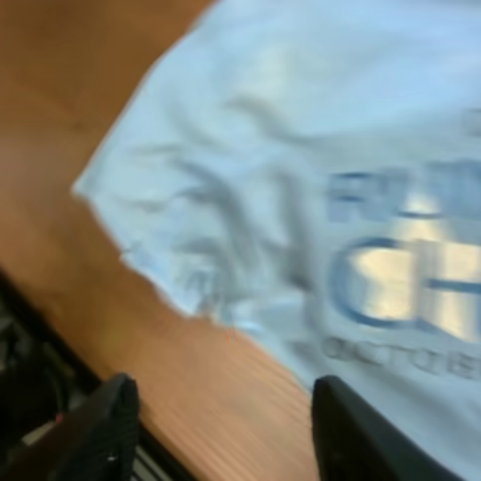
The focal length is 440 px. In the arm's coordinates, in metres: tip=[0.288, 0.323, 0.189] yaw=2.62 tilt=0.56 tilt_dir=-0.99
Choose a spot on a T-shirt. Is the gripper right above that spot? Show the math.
T-shirt: at (365, 182)
Where the gripper would land: (383, 246)
Offset right in the image ≈ -0.013 m
Offset up in the image ≈ 0.039 m
Image right, in the arm's axes = (cos(yaw), sin(yaw)) = (cos(2.62), sin(2.62)) = (-0.867, 0.498)
Image up, in the arm's axes = (-sin(yaw), cos(yaw)) = (-0.498, -0.867)
Move = offset right × image right + offset up × image up = -0.013 × (-0.867, 0.498) + 0.039 × (-0.498, -0.867) = (-0.008, -0.040) m
Target = tip + move = (0.288, 0.323) + (-0.008, -0.040) = (0.280, 0.283) m
Length of the move = √((-0.008)² + (-0.040)²) = 0.041 m
Lined up (within 0.02 m)? 0.041 ≥ 0.02, so no
